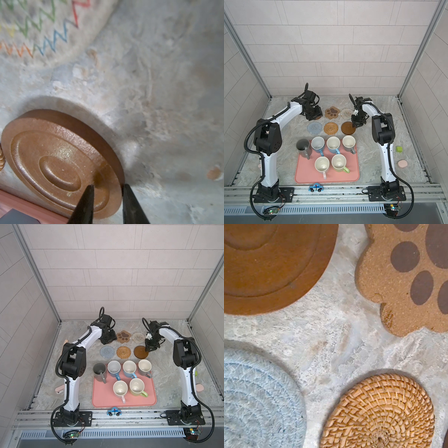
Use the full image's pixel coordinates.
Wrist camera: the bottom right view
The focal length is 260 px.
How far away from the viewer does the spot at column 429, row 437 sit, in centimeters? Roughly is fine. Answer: Roughly 23 cm from the viewpoint.
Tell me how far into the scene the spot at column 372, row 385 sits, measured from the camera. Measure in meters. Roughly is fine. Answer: The camera is 0.20 m from the spot at column 372, row 385.
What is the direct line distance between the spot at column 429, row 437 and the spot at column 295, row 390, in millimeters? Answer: Looks like 137 mm.
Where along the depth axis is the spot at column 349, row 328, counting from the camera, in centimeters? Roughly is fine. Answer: That's 19 cm.
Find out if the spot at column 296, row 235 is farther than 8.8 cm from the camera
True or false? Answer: True
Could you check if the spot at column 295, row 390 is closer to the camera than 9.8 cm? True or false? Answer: False
